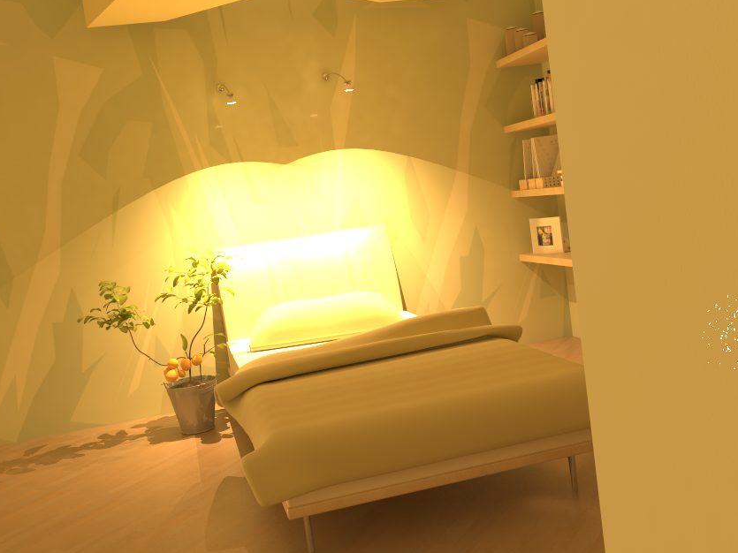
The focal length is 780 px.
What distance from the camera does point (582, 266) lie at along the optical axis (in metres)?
0.81

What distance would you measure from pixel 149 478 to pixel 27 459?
3.06 feet

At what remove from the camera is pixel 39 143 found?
4.19 meters

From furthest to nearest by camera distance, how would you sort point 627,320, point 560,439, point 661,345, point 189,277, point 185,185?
point 185,185 → point 189,277 → point 560,439 → point 627,320 → point 661,345

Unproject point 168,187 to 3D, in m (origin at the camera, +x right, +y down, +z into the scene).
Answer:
(-1.13, -0.50, 4.38)

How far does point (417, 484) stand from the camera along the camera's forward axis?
2.40m

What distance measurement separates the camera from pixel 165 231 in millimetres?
4392

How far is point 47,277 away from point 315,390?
220 cm

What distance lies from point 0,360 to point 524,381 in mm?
3026

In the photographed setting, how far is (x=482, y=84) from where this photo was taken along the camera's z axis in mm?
4806

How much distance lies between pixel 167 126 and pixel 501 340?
2315 millimetres

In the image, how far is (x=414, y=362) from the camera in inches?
118

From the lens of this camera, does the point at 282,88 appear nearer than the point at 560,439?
No

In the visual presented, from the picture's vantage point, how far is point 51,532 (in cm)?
291

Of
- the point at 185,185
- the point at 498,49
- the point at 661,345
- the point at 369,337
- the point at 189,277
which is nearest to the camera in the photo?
the point at 661,345

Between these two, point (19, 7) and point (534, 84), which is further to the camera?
point (534, 84)

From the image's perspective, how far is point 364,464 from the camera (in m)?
2.30

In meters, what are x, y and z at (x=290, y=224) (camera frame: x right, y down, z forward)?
(-0.46, -0.30, 4.57)

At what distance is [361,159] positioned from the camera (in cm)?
465

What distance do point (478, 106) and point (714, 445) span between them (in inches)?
171

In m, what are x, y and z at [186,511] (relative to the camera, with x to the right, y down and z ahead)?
(-0.69, 0.88, 2.95)

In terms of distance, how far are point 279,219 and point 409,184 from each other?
82 centimetres

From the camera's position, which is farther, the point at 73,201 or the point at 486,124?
the point at 486,124
